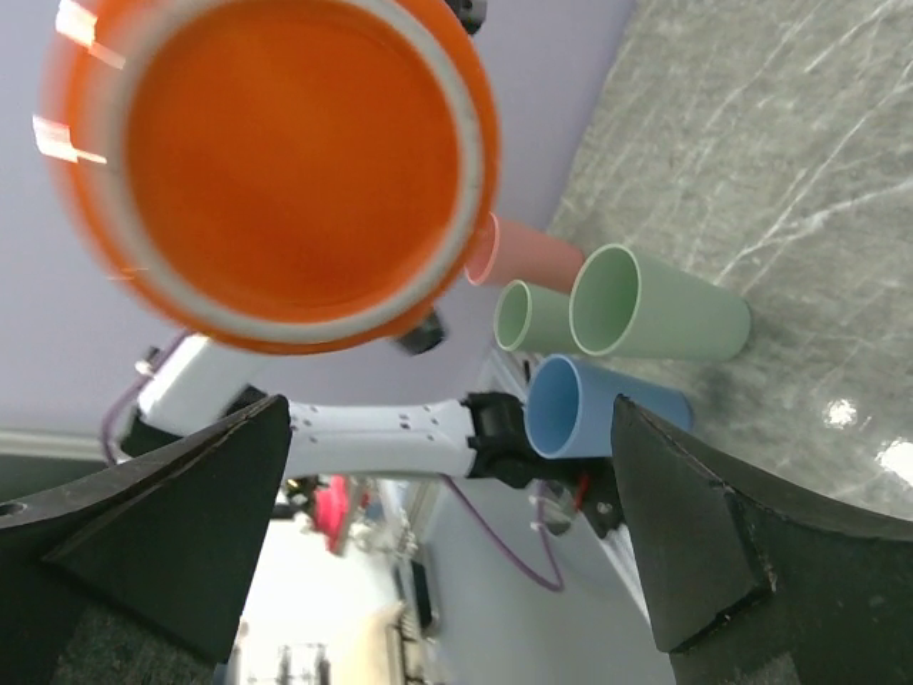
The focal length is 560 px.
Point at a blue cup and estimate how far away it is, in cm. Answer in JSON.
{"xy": [562, 386], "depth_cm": 50.8}
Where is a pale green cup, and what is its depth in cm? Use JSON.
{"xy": [638, 306], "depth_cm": 39.3}
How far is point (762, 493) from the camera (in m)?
0.083
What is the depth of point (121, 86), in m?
0.098
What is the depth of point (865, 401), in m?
0.364
